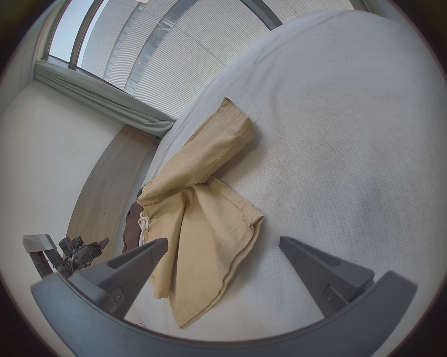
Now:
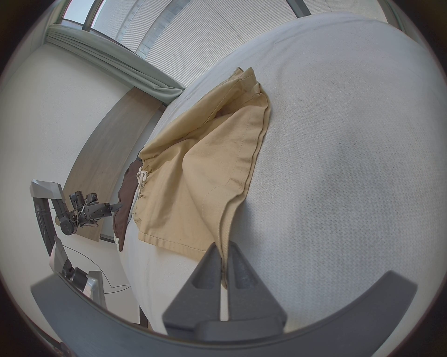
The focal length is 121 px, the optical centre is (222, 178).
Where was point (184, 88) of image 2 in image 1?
[174, 120]
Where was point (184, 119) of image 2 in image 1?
[178, 173]
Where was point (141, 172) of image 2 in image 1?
[142, 218]
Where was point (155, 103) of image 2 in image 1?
[149, 137]
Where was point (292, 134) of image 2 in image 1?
[307, 194]
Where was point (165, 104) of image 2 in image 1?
[159, 137]
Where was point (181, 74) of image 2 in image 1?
[170, 106]
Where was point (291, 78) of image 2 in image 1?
[289, 109]
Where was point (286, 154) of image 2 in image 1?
[302, 222]
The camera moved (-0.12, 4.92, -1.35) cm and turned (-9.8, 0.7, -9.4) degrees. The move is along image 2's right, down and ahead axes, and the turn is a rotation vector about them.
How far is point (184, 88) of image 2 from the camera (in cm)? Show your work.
Match in image 1: (174, 120)
Lens distortion: too large to triangulate
Estimated depth ≈ 104.1 cm
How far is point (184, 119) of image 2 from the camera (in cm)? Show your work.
Match in image 1: (178, 173)
Lens distortion: too large to triangulate
Estimated depth ≈ 18.1 cm
